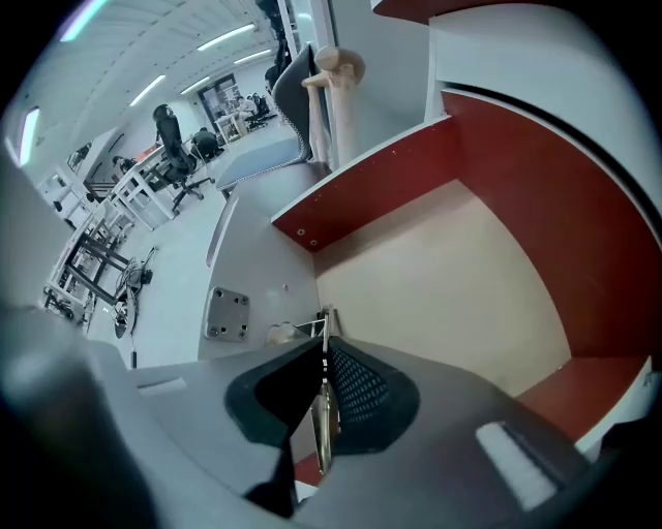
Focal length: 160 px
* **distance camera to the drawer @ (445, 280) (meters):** 0.154
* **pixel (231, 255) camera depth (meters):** 0.140
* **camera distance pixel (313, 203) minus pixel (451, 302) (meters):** 0.053
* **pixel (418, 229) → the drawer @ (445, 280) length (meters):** 0.076
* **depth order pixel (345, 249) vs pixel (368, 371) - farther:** pixel (345, 249)
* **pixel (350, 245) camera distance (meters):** 0.239
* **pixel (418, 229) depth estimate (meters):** 0.191
